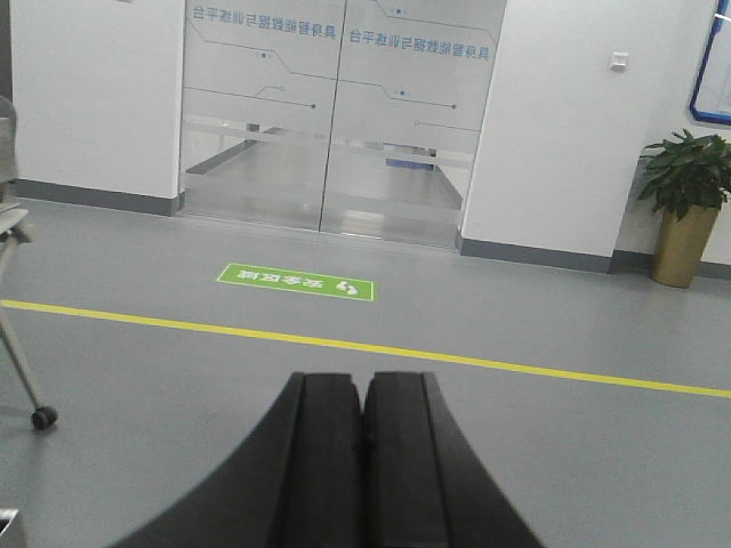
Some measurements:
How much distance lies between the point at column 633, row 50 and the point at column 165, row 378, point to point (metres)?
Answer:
Estimated: 2.961 metres.
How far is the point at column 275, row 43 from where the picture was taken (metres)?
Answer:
About 3.237 metres.
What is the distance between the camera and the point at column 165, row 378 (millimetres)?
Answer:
About 1755 millimetres.
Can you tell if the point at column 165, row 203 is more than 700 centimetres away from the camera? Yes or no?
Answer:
No
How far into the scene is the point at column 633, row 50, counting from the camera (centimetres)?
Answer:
Somewhere near 313.0 centimetres.
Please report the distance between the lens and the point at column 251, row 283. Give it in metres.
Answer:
I'd say 2.583 metres.
